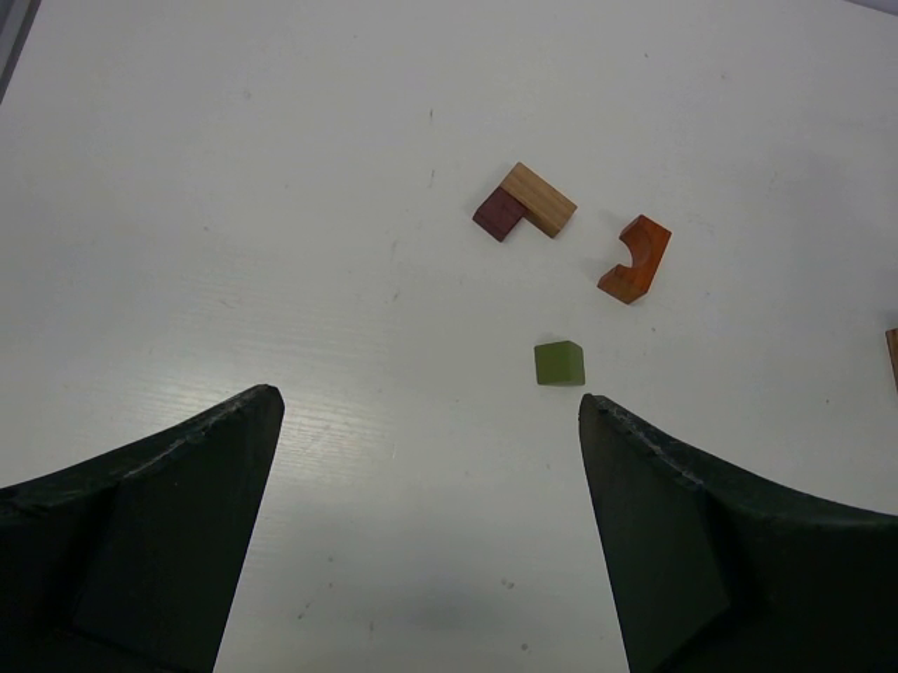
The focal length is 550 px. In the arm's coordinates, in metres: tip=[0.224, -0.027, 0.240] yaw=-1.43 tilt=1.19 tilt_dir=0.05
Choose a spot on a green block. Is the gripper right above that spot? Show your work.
Green block: at (557, 365)
Spot straight below the gripper: (364, 464)
Error right in the picture ≈ 0.133 m
Error up in the picture ≈ 0.072 m
Picture right, in the arm's axes = (cos(yaw), sin(yaw)) = (cos(-1.43), sin(-1.43)) = (0.140, -0.990)
Picture up, in the arm's axes = (-sin(yaw), cos(yaw)) = (0.990, 0.140)
Move = error right × picture right + error up × picture up = 0.133 × (0.140, -0.990) + 0.072 × (0.990, 0.140) = (0.090, -0.122) m
New position = tip + move = (0.224, -0.027) + (0.090, -0.122) = (0.314, -0.149) m
Length of the move = √(0.090² + (-0.122)²) = 0.152 m
Lined up (within 0.02 m)? 0.152 ≥ 0.02, so no
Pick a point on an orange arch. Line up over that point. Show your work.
Orange arch: at (636, 258)
Spot straight below the gripper: (364, 464)
Error right in the picture ≈ 0.207 m
Error up in the picture ≈ 0.166 m
Picture right, in the arm's axes = (cos(yaw), sin(yaw)) = (cos(-1.43), sin(-1.43)) = (0.140, -0.990)
Picture up, in the arm's axes = (-sin(yaw), cos(yaw)) = (0.990, 0.140)
Move = error right × picture right + error up × picture up = 0.207 × (0.140, -0.990) + 0.166 × (0.990, 0.140) = (0.193, -0.182) m
New position = tip + move = (0.224, -0.027) + (0.193, -0.182) = (0.417, -0.209) m
Length of the move = √(0.193² + (-0.182)²) = 0.265 m
Lined up before moving (within 0.02 m)? 0.265 ≥ 0.02, so no
